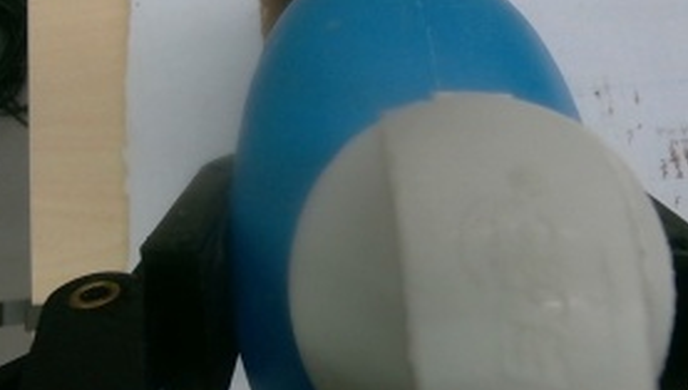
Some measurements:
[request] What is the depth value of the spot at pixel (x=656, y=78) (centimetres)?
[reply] 41.9 centimetres
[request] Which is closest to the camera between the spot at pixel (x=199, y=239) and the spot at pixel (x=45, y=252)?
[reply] the spot at pixel (x=199, y=239)
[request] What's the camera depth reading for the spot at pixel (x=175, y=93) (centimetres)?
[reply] 42.7 centimetres
